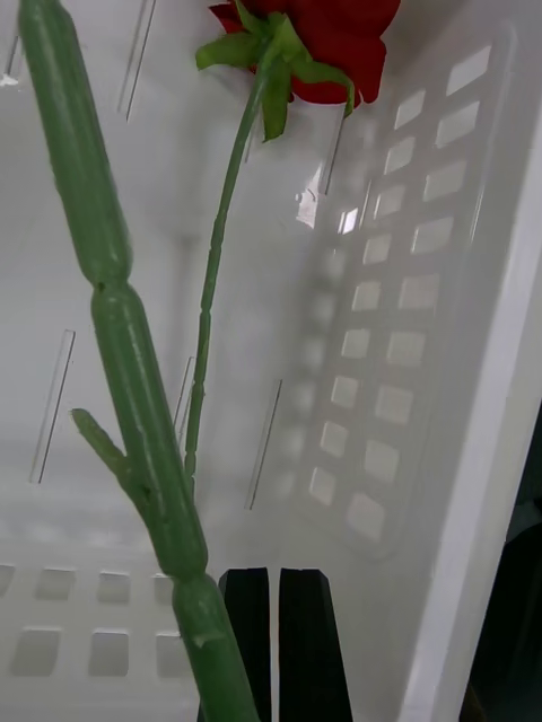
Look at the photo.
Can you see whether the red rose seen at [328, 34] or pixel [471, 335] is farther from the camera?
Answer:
the red rose seen at [328, 34]
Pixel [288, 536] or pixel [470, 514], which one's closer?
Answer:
pixel [470, 514]
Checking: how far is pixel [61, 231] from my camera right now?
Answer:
about 20.4 centimetres
